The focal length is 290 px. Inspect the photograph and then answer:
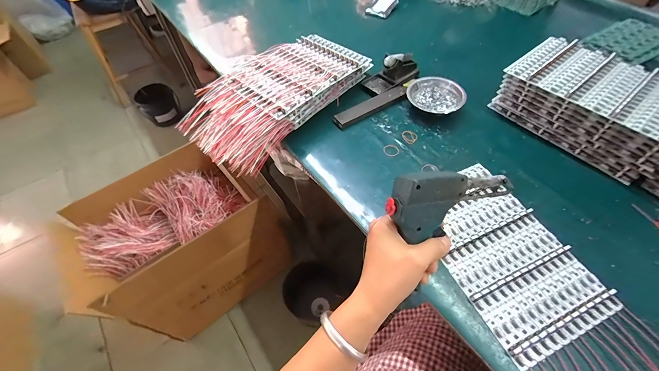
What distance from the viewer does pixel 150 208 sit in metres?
0.942

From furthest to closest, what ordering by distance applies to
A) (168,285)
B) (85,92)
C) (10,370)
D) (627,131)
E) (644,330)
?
(85,92)
(10,370)
(168,285)
(627,131)
(644,330)

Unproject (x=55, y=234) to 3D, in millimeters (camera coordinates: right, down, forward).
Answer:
(-735, 132, 773)

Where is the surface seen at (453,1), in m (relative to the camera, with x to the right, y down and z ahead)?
(0.455, -0.673, 1.054)

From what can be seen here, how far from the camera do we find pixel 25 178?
1615 millimetres

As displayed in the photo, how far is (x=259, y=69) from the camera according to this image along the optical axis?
658mm

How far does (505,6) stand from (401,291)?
1.168m

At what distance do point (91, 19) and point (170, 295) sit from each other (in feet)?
5.357

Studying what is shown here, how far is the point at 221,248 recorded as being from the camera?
86.7 cm

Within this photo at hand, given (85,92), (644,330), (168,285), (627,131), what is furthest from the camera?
(85,92)

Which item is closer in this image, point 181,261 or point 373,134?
point 373,134

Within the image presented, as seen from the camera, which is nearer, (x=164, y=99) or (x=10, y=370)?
(x=10, y=370)

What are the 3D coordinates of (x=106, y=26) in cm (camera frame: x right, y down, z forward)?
(-122.2, -87.4, 158.1)

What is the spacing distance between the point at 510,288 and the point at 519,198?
0.173 metres

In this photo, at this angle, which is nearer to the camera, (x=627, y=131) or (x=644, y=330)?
(x=644, y=330)

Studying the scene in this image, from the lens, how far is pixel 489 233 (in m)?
0.481

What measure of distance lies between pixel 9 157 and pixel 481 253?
7.645 ft

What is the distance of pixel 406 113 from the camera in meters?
0.674

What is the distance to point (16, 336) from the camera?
955mm

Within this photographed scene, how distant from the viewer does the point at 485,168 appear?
1.854 feet

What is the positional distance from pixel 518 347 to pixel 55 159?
224.0cm

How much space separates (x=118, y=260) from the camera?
853mm

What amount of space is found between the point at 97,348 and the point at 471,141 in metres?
1.426
